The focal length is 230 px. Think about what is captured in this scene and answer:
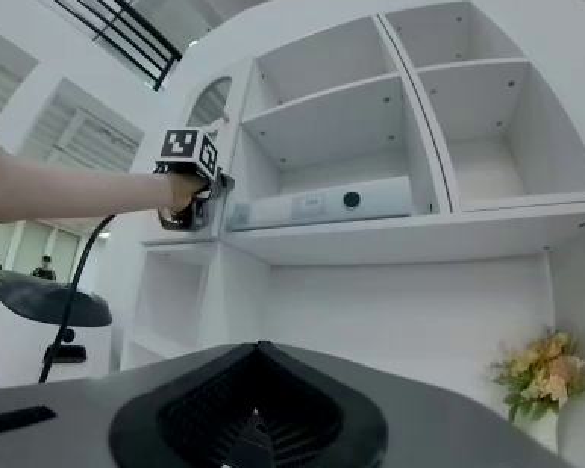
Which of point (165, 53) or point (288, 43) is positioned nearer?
point (288, 43)

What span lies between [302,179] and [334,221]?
1.221 ft

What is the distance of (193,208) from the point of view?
1.165 feet

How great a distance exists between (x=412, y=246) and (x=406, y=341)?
21.6cm

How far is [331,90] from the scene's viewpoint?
1.498ft

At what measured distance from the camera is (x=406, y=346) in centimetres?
44.4

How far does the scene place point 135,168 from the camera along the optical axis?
1345mm

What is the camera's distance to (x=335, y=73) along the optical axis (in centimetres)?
68.5

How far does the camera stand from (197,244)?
0.463m

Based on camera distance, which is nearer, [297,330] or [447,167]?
[447,167]

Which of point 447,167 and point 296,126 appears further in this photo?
point 296,126

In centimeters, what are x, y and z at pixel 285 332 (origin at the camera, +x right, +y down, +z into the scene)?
(-1.3, 24.8, 55.5)

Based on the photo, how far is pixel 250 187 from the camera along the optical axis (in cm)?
56.2

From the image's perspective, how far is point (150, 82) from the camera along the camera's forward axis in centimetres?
175.0

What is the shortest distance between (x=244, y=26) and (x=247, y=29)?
0.428 feet

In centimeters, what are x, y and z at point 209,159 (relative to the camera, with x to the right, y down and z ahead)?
(-12.9, -11.9, 33.9)

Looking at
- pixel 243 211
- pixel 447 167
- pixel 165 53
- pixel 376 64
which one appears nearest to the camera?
pixel 447 167

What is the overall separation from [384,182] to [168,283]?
604 mm

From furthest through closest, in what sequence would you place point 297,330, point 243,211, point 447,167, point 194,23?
point 194,23 > point 297,330 > point 243,211 > point 447,167

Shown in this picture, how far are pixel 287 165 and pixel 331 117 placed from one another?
9.11 inches

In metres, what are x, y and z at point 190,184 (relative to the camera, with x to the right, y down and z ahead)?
(-0.165, -0.082, 0.343)

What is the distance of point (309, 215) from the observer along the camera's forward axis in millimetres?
368

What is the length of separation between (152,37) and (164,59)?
0.990ft
